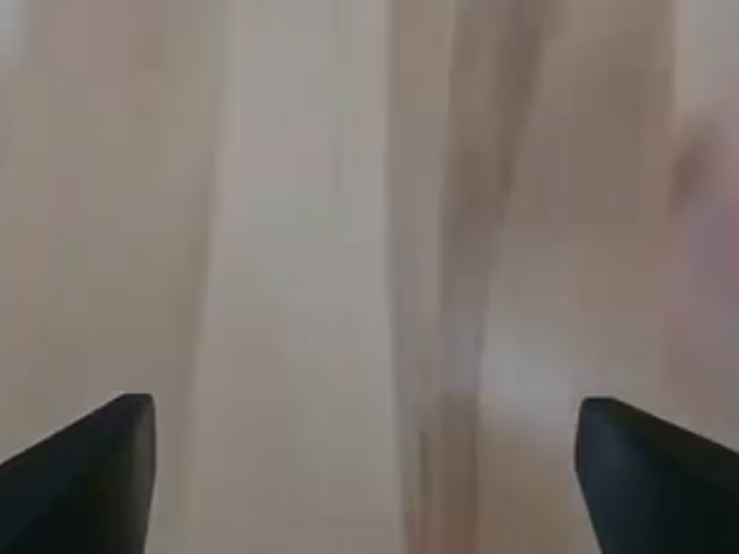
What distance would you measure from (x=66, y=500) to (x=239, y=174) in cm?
9.7

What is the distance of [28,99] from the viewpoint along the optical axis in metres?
0.16

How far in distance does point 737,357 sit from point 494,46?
0.250ft

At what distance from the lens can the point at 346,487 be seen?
0.501ft

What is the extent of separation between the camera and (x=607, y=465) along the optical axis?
0.10 meters

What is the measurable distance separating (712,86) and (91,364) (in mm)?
135

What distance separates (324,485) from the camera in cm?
15.3

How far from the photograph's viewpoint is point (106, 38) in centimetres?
16.3

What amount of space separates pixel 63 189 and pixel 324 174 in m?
0.05

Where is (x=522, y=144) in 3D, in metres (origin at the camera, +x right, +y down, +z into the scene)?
(0.030, -0.026, 0.164)

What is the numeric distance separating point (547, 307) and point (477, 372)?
0.02m

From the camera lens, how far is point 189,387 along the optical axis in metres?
0.15

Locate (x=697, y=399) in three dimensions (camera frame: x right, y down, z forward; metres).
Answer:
(0.061, 0.023, 0.158)

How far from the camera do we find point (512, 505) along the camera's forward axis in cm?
15.4

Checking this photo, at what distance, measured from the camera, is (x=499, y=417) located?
15.6 centimetres

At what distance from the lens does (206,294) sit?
157 mm

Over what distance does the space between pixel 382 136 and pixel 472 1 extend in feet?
0.11

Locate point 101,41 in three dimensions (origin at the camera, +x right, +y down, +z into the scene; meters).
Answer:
(-0.055, -0.049, 0.163)
